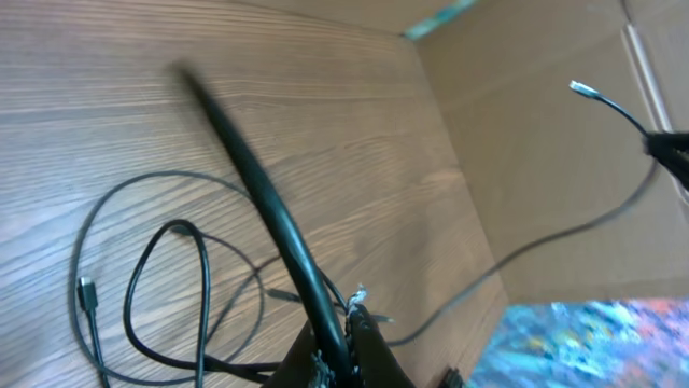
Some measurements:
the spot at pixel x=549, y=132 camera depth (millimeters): 851
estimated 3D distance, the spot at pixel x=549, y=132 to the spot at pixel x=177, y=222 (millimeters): 849
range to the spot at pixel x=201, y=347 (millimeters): 369
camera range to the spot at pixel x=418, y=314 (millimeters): 670
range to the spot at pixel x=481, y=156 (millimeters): 958
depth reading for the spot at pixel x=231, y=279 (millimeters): 417
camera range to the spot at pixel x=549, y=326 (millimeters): 958
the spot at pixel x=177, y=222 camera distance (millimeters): 387
